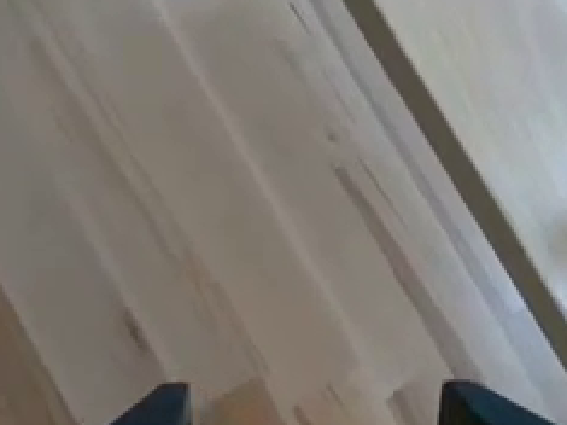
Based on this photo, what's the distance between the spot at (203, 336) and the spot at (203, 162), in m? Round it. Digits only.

0.09

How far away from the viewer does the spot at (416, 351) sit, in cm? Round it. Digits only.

40

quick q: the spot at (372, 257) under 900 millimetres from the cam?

Yes

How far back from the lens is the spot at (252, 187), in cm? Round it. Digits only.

39

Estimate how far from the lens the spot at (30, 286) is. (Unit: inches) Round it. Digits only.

13

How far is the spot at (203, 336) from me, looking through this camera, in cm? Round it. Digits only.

35

